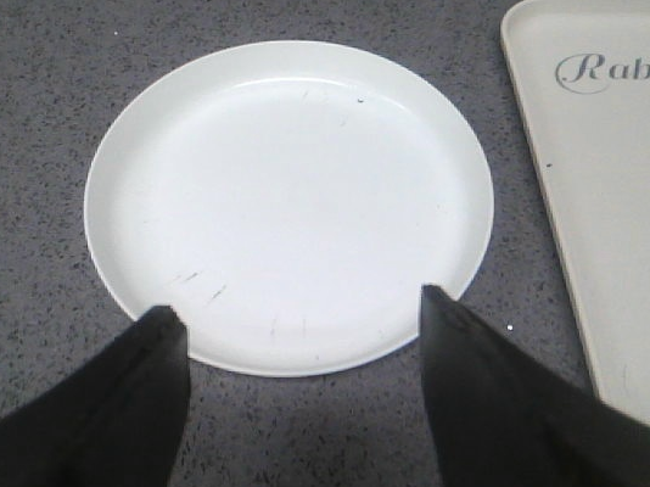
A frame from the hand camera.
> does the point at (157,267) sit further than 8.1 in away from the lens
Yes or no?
yes
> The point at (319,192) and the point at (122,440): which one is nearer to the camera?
the point at (122,440)
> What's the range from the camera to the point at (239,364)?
9.4 in
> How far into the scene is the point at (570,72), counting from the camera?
13.0 in
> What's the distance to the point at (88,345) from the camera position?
9.8 in
